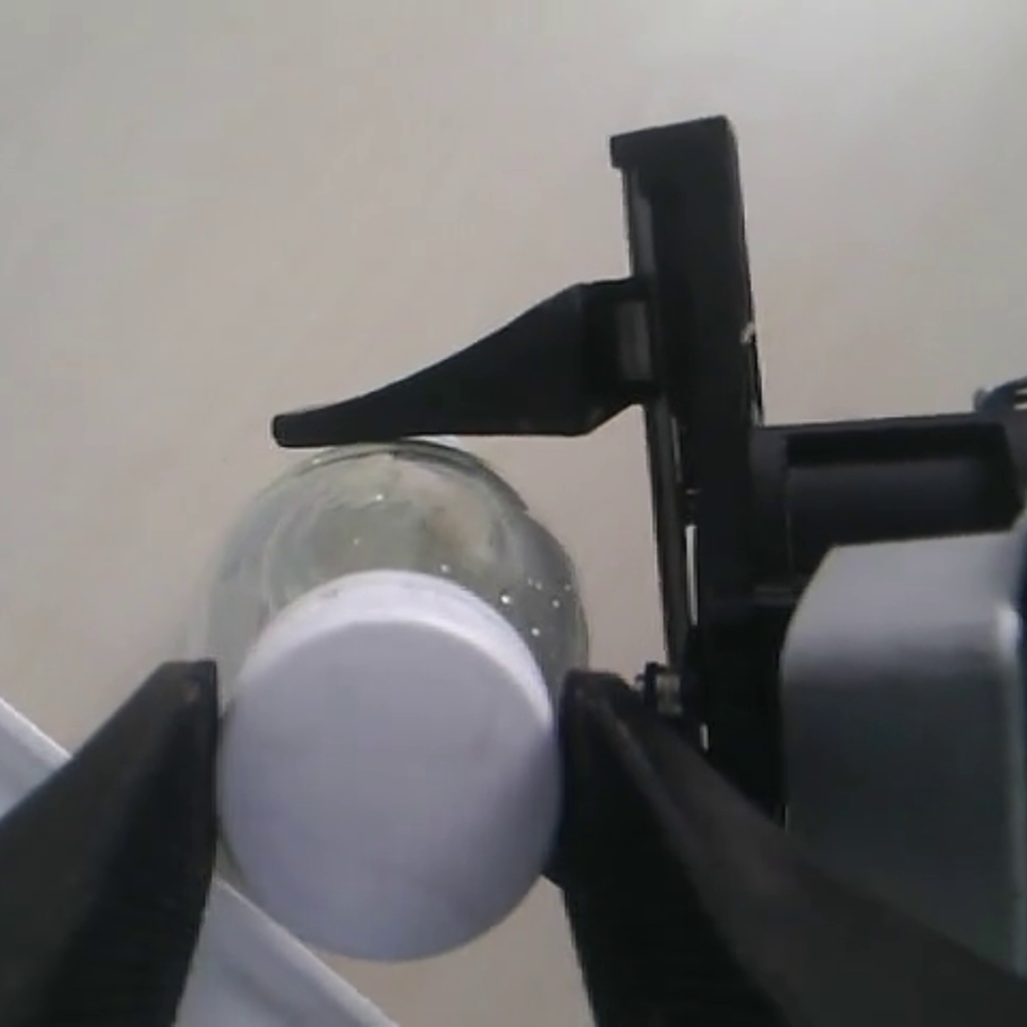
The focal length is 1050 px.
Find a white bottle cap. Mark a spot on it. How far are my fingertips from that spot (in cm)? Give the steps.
Where the fingertips would meet: at (402, 747), depth ~ 12.0 cm
White bottle cap: at (388, 743), depth ~ 10.2 cm
Forward = object depth - fingertip depth = 10.2 - 12.0 = -1.8 cm
Right of the fingertips ~ -0.2 cm
Down from the fingertips ~ -0.5 cm
Straight-line distance = sqrt(forward**2 + right**2 + down**2) = sqrt((-1.8)**2 + (-0.2)**2 + (-0.5)**2) = 1.9 cm
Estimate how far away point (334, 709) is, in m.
0.10
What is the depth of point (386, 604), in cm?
10.7
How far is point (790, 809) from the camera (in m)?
0.11
